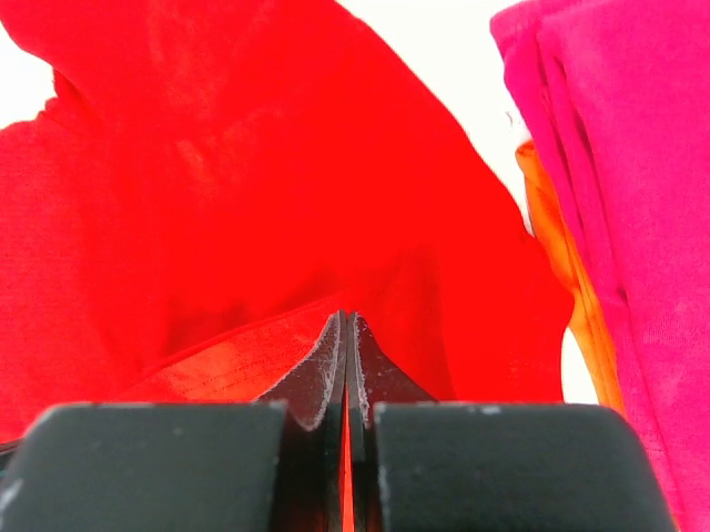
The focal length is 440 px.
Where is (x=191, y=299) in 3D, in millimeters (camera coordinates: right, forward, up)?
(-95, 255, -19)

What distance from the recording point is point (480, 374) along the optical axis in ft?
0.719

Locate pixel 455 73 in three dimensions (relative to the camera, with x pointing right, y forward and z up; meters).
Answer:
(0.051, 0.214, 0.096)

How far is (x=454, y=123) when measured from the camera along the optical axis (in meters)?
0.214

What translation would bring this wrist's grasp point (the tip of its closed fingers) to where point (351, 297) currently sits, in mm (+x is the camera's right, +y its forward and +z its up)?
(1, 83, 4)

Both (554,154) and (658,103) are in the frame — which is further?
(554,154)

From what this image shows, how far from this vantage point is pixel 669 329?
158 millimetres

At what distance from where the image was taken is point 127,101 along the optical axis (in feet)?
0.815

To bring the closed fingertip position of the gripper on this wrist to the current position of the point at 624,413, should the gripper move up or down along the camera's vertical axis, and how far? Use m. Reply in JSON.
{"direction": "down", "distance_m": 0.042}

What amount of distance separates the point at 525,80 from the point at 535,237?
2.90 inches

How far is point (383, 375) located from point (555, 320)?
147 millimetres

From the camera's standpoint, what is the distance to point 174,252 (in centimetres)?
25.4

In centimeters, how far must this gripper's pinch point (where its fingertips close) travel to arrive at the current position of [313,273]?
9.1

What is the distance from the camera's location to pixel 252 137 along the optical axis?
0.769 ft

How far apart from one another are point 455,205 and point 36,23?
265mm

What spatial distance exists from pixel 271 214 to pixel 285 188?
16mm

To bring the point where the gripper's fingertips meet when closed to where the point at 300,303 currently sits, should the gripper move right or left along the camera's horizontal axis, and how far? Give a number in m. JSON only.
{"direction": "left", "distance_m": 0.027}

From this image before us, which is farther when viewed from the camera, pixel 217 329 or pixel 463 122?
pixel 217 329

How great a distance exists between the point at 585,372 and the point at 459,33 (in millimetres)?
178

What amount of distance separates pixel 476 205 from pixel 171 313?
0.606 feet

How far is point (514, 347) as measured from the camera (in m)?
0.215

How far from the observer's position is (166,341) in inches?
10.27

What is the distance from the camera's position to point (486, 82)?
0.211 metres

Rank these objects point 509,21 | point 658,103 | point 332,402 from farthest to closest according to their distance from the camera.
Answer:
point 509,21 > point 658,103 > point 332,402

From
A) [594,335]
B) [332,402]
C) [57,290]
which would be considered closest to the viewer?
[332,402]

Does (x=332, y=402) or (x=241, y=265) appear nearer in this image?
(x=332, y=402)

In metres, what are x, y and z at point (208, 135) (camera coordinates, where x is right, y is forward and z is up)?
(-0.081, 0.242, 0.074)
